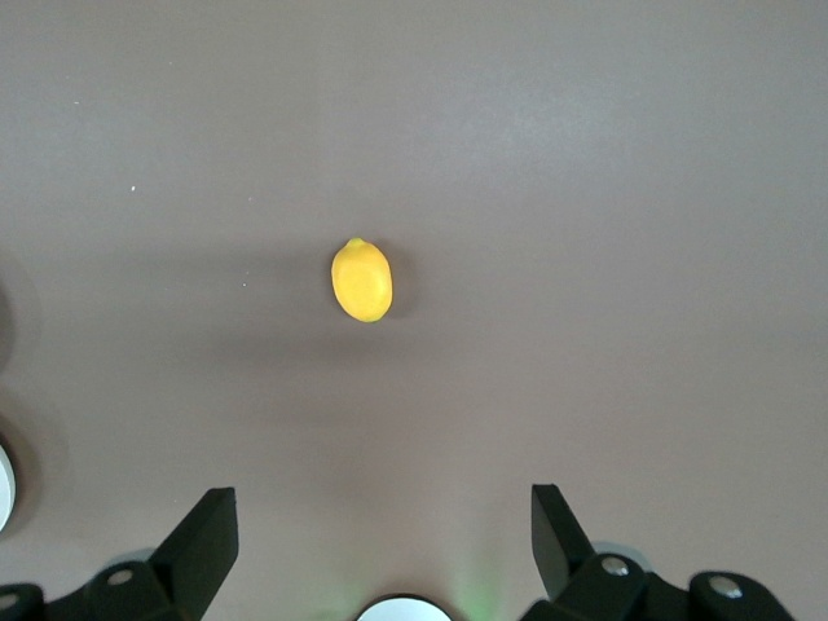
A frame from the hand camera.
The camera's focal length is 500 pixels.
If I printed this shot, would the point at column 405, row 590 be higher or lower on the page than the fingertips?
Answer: lower
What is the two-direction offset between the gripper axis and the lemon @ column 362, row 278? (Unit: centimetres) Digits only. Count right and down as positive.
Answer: (-4.1, -5.3)
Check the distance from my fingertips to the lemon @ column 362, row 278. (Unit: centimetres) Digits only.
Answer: 36.3
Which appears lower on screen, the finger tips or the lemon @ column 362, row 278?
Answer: the finger tips
